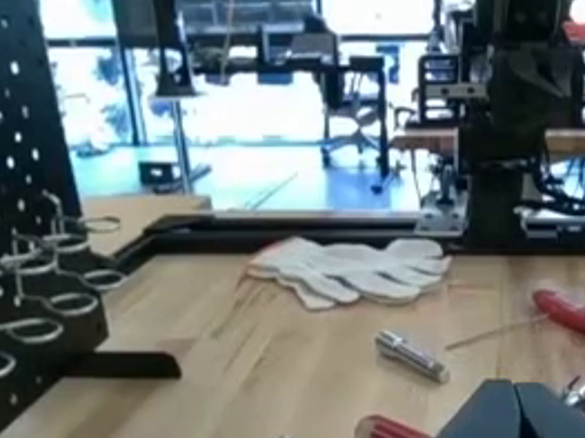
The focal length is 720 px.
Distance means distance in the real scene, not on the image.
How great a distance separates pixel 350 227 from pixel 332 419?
291mm

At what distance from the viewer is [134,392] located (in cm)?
43.2

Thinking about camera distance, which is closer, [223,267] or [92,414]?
[92,414]

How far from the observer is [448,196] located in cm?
71.2

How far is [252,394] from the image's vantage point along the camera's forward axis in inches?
16.29

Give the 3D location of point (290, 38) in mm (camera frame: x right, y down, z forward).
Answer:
(10, -804, 3414)

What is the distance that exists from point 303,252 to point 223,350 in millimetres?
164

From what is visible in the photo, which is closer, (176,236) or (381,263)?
(381,263)

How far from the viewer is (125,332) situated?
50.6 cm

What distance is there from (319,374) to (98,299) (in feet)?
0.494

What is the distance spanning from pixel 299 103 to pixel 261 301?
3.037 meters

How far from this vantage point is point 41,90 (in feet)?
1.523

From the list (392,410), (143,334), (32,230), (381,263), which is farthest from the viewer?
(381,263)

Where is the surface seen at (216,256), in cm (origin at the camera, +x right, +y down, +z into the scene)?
(-6.0, 3.3, 62.9)

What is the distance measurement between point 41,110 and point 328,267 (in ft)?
0.745

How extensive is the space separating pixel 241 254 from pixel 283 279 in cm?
8.5

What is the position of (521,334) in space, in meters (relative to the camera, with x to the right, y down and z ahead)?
(0.147, 0.074, 0.445)

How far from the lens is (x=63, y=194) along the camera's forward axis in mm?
475

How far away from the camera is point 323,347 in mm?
458

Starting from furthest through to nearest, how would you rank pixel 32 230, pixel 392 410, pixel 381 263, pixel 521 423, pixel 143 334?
pixel 381 263, pixel 143 334, pixel 32 230, pixel 392 410, pixel 521 423

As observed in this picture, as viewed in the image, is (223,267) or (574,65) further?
(223,267)

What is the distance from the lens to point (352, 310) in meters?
0.503

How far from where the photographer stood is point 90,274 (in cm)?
47.5
